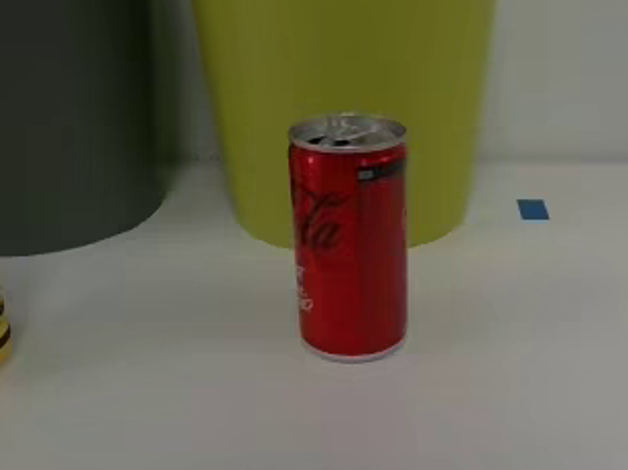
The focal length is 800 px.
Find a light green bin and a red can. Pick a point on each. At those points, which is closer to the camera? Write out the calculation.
Light green bin: pixel (336, 15), depth ~ 40.4 cm
Red can: pixel (350, 239), depth ~ 34.5 cm
Depths: 34.5 < 40.4
Closer: red can
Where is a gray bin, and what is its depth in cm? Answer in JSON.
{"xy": [45, 37], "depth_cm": 42.1}
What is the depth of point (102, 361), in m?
0.374
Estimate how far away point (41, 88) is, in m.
0.431
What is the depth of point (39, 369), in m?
0.367
